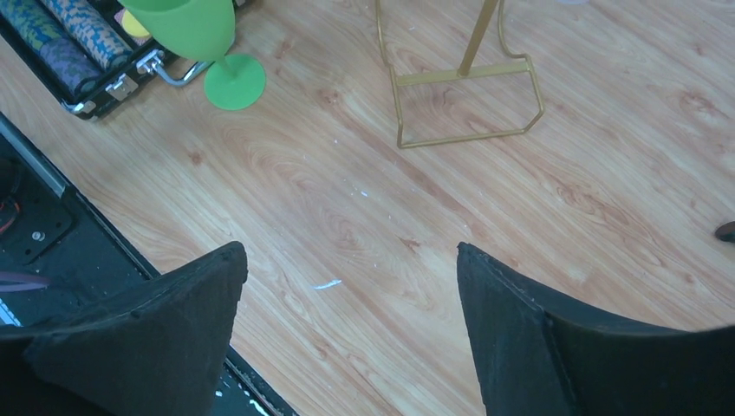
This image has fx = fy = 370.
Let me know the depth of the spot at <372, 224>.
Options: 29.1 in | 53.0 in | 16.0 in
16.0 in

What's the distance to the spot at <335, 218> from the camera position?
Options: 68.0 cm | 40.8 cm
40.8 cm

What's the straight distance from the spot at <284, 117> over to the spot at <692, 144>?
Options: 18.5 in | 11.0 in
18.5 in

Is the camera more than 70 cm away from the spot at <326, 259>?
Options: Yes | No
No

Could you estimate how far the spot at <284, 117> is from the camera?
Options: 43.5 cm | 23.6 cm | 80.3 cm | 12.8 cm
43.5 cm

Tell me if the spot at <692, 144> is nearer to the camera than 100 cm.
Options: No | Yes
Yes

